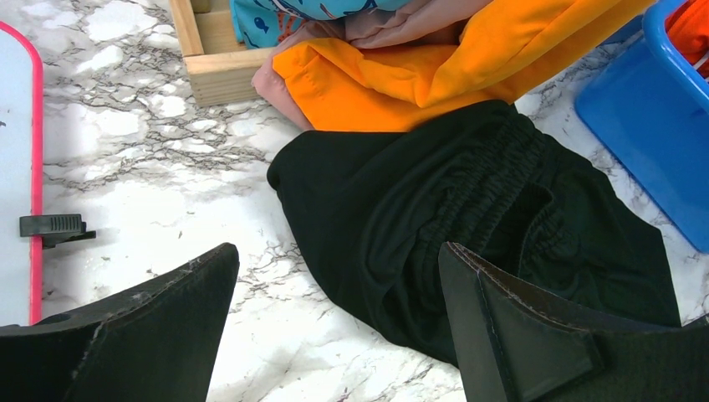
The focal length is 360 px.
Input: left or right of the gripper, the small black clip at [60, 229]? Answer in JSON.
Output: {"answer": "left"}
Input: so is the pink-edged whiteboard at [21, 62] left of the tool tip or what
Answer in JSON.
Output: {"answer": true}
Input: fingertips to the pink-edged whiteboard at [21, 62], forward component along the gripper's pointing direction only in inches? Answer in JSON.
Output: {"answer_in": 6.6}
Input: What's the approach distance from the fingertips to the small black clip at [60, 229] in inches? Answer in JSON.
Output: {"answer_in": 2.3}
